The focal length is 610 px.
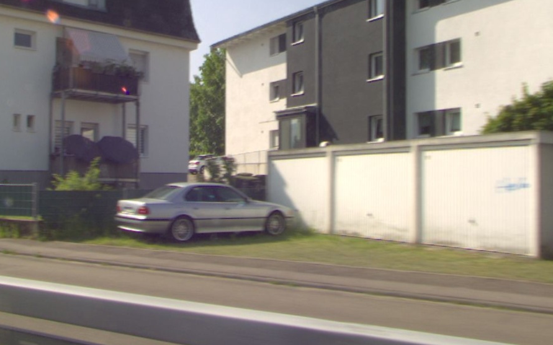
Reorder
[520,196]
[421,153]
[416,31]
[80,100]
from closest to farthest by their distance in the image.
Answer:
[520,196] < [421,153] < [80,100] < [416,31]

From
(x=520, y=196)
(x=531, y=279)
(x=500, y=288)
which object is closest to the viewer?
(x=500, y=288)

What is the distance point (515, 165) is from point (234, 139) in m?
28.6

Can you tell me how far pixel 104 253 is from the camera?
13.0m

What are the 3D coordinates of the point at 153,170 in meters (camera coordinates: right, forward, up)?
(-5.63, 27.31, 0.07)

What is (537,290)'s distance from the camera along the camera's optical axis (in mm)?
10091

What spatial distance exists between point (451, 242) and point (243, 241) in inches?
189

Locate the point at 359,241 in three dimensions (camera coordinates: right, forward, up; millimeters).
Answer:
(1984, 15453, -1638)

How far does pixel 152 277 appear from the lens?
1052 centimetres

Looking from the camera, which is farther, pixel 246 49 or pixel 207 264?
pixel 246 49

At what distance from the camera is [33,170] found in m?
23.2

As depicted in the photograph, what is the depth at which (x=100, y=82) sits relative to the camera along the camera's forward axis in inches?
917

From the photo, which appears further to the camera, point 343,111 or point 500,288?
point 343,111

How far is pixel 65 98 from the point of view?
2271cm

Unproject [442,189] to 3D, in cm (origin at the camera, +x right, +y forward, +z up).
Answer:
(371, 1454, -37)

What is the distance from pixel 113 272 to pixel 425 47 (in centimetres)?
2112

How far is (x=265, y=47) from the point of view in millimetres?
38033

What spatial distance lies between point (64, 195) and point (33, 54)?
10004 millimetres

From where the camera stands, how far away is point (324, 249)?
1402cm

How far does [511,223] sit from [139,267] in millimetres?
7603

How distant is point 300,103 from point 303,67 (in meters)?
1.87

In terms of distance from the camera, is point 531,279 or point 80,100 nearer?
point 531,279

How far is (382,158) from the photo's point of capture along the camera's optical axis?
1602cm
